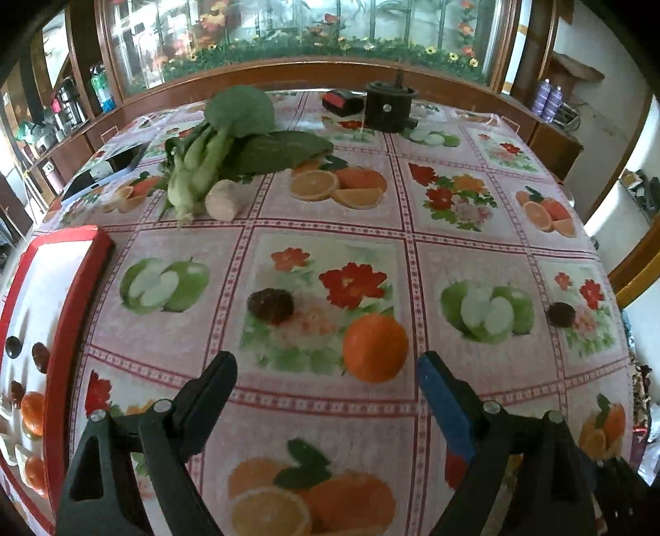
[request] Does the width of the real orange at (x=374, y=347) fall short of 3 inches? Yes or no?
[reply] Yes
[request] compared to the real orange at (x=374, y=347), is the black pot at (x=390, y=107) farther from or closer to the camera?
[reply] Farther
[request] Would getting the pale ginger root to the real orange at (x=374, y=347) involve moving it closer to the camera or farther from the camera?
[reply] Closer
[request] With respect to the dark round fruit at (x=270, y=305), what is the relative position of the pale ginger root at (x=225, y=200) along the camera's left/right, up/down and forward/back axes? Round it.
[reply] Left 2 inches, up 3 inches and forward 1 inch
